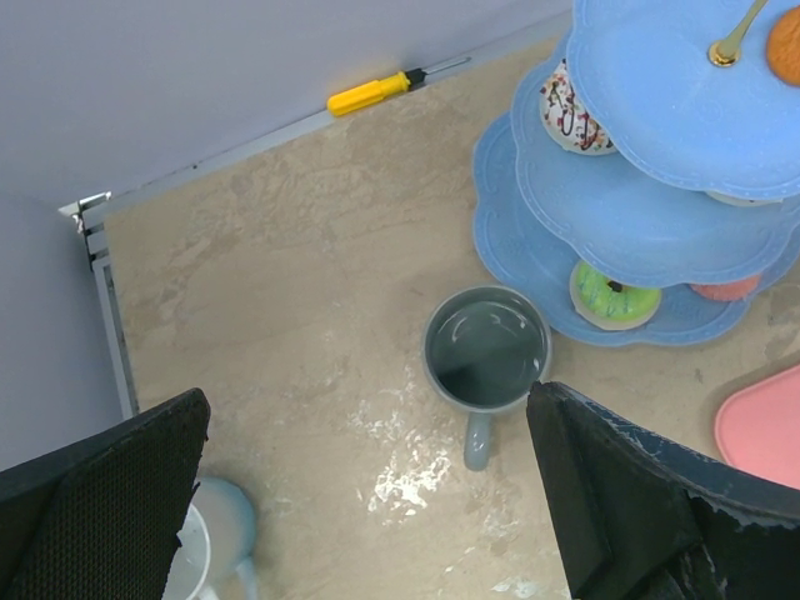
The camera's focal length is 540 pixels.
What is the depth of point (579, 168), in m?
0.358
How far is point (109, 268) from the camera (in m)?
0.548
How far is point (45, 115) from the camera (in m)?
0.448
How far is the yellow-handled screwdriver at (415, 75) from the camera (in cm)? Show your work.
Real size ≈ 14.6 cm
Edges: (327, 109), (468, 56)
Size in pixels = √((468 − 327)² + (109 − 56)²) = 151 px
Distance = focal length × real size ÷ size in pixels = 540 × 14.6 ÷ 151 = 52.2 cm
